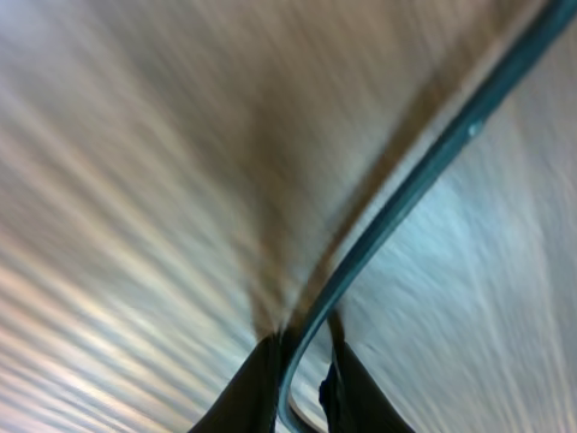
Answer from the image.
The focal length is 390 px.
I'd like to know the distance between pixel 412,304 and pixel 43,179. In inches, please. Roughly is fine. 3
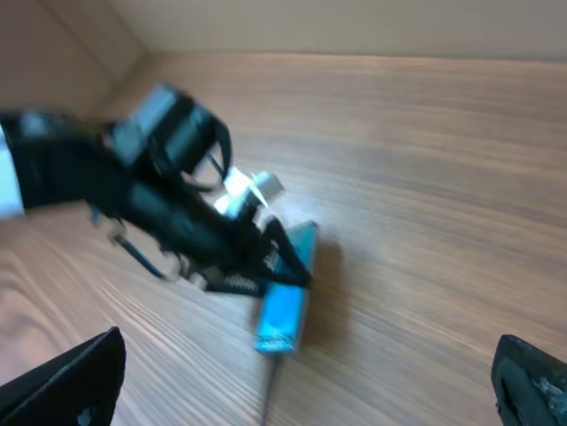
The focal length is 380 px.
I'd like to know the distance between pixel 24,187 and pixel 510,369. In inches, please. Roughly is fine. 12
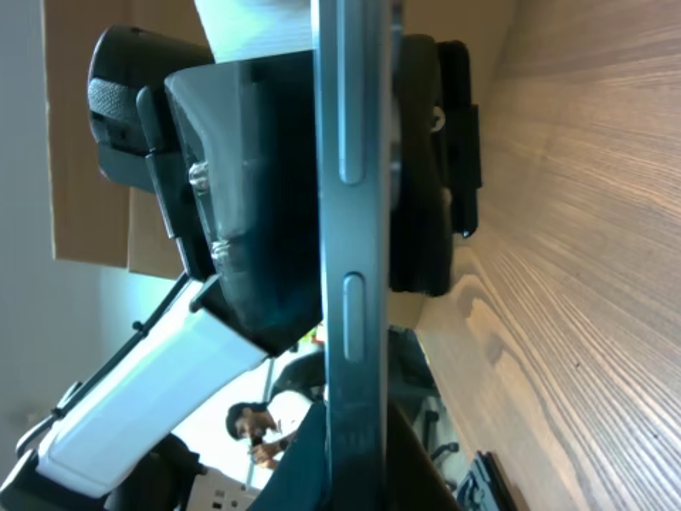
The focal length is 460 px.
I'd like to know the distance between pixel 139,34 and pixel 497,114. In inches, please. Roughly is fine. 26
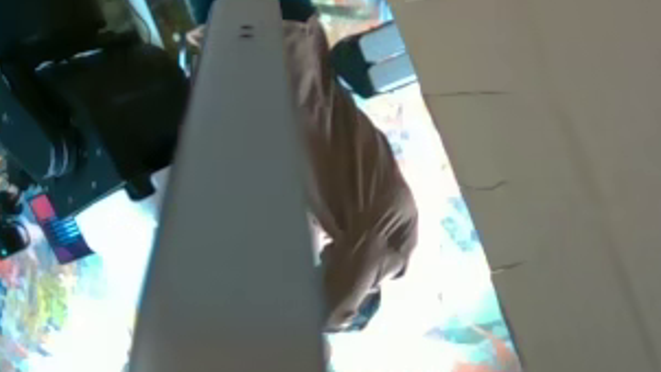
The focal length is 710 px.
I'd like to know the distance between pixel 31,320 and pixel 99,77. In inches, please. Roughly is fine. 137
